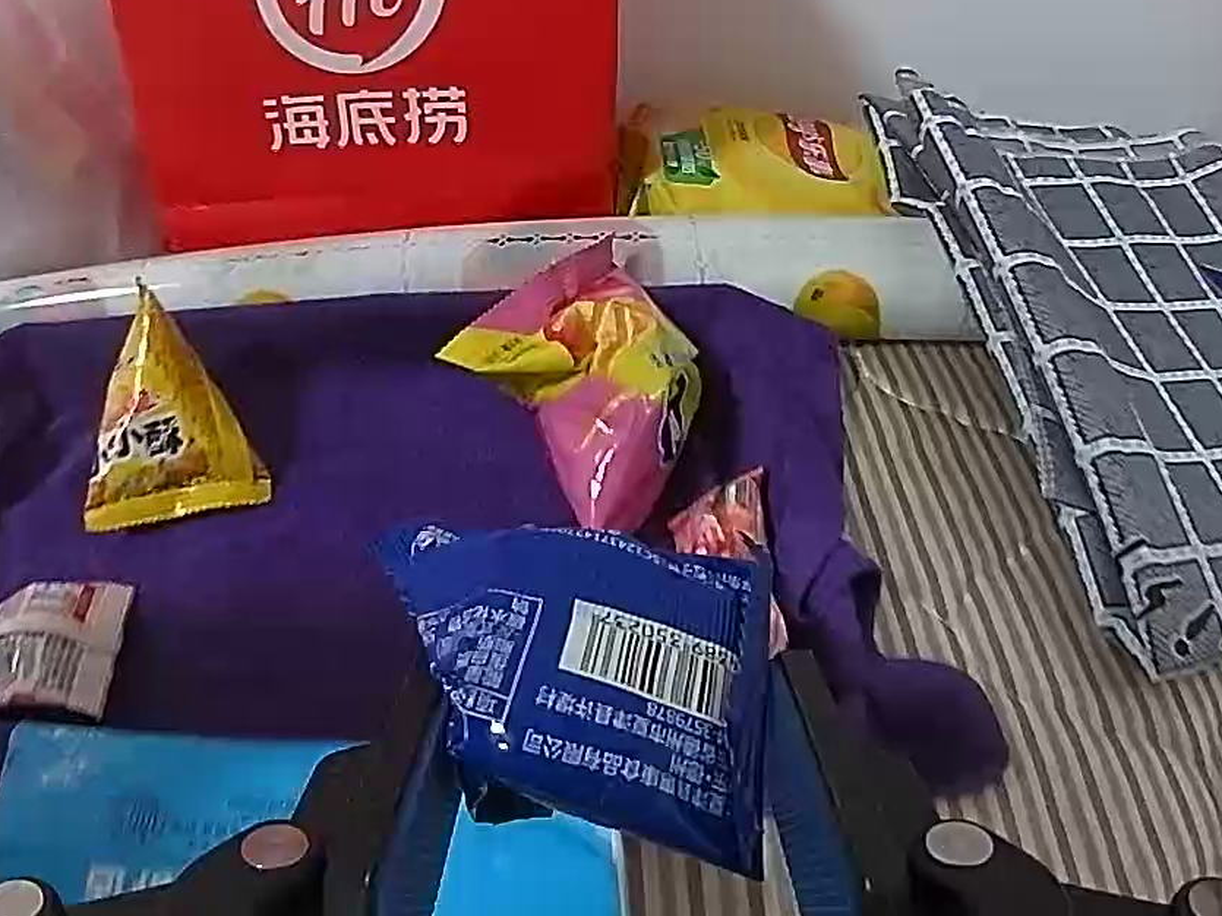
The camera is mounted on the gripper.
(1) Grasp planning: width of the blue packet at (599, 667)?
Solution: 3.9 cm
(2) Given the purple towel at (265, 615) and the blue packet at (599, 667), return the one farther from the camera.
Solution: The purple towel
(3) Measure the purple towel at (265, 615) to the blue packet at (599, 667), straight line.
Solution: 21.1 cm
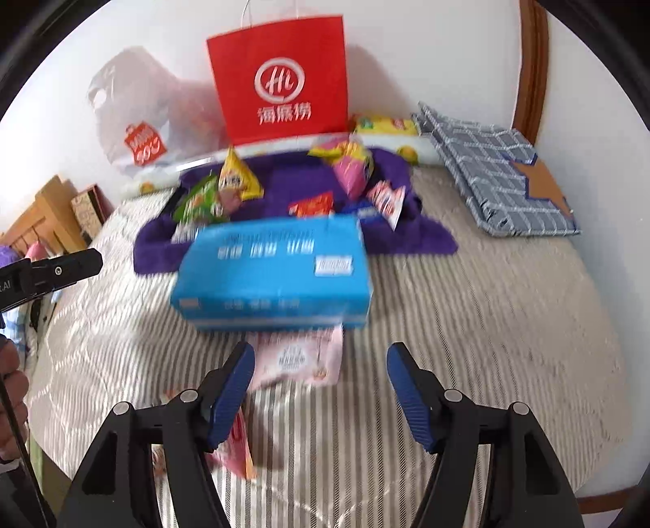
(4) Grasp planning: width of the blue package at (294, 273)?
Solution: 9.3 cm
